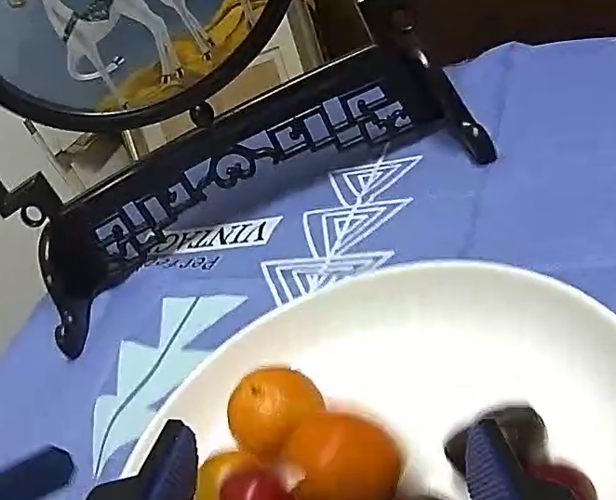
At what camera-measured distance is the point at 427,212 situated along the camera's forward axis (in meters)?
0.395

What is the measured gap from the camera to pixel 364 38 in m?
1.135

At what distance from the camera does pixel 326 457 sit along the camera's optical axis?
0.199 m

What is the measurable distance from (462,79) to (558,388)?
384mm

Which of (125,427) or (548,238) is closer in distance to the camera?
(548,238)

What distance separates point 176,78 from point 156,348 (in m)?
0.209

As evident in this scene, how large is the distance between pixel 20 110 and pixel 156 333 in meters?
0.219

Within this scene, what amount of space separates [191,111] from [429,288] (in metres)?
0.259

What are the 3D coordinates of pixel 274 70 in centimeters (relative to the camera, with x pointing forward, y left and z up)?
(122.1, 7.7, 39.7)

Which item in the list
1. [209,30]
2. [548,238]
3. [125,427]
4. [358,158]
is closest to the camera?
[548,238]

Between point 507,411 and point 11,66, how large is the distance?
433 mm

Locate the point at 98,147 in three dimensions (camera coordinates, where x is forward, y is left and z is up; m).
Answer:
(1.523, 0.590, 0.293)

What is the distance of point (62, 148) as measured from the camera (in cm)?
142.6

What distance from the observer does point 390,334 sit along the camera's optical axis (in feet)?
0.952

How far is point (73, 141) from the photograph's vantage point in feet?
4.745

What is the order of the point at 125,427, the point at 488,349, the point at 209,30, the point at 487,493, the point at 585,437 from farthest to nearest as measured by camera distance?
the point at 209,30, the point at 125,427, the point at 488,349, the point at 585,437, the point at 487,493

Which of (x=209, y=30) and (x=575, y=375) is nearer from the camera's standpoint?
(x=575, y=375)

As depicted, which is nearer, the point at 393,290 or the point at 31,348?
the point at 393,290

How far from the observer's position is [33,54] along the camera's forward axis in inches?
15.94

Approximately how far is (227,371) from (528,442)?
0.549 ft

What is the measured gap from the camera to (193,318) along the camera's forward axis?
415 mm

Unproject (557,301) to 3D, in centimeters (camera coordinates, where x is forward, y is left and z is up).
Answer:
(23.4, -10.9, -2.2)

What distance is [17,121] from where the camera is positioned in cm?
132.0
